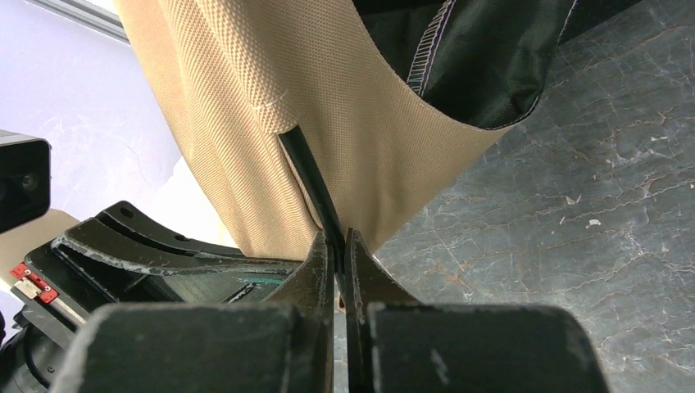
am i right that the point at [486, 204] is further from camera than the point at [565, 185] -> yes
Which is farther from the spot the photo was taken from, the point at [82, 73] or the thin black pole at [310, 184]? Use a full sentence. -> Looking at the point at [82, 73] and the thin black pole at [310, 184], the one further back is the point at [82, 73].
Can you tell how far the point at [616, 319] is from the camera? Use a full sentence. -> The distance between the lens and the point at [616, 319] is 26.5 cm.
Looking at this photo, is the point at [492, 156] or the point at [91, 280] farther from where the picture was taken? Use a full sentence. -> In terms of distance to the camera, between the point at [492, 156] and the point at [91, 280] the larger belongs to the point at [492, 156].
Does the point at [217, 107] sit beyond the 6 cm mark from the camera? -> yes
